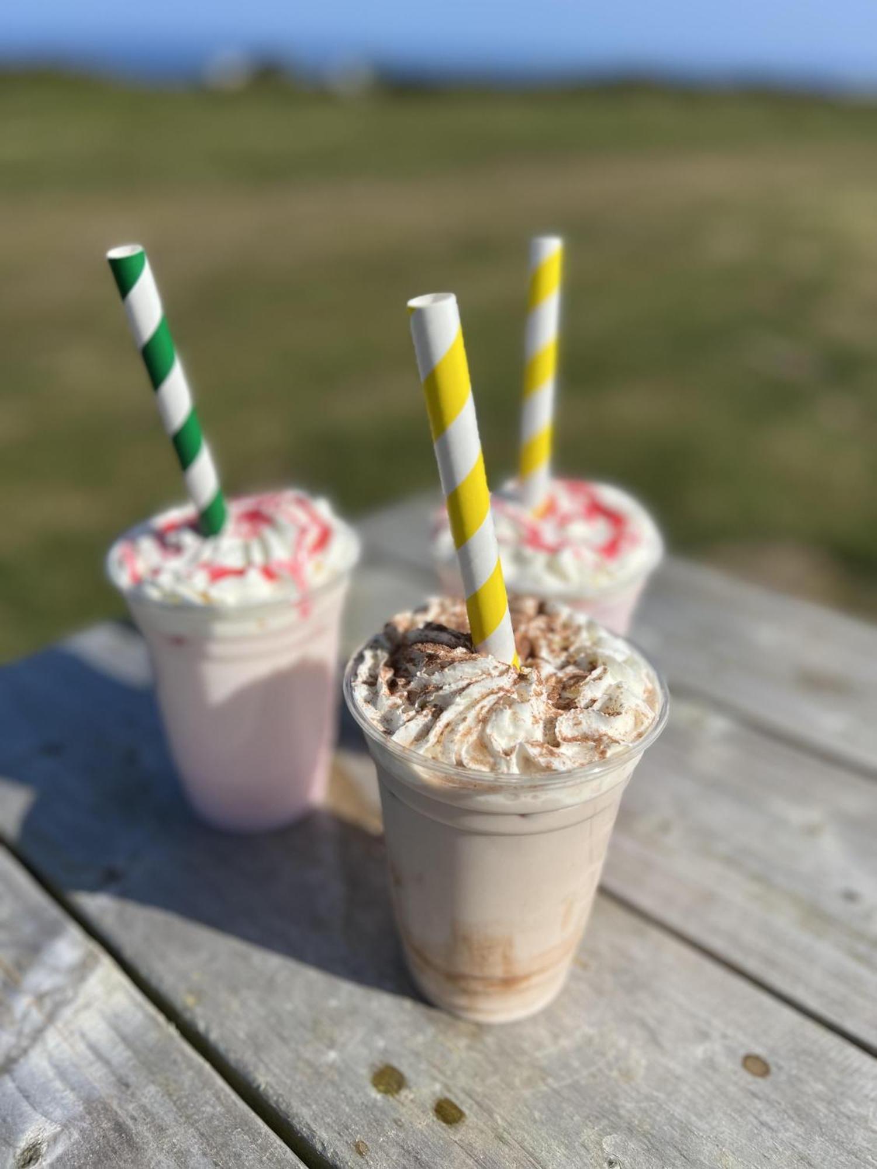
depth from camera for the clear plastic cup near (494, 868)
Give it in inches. Approx. 17.3 inches.
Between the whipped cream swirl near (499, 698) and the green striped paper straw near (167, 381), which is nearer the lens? The whipped cream swirl.
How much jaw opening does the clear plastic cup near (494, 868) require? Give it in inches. Approx. 3.0 inches.
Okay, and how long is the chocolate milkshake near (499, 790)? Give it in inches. Approx. 5.1 inches.
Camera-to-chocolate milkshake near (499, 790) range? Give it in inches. Approx. 16.2 inches.
